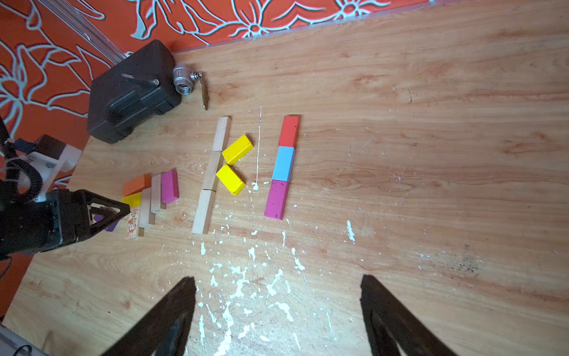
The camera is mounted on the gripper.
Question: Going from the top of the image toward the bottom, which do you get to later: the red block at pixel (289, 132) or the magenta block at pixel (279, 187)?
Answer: the magenta block

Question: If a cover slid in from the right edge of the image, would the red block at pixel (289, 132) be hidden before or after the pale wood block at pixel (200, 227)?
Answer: before

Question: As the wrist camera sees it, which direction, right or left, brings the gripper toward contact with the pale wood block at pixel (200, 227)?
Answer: left

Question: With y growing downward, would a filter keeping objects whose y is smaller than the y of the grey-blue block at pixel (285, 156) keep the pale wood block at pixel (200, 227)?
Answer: no

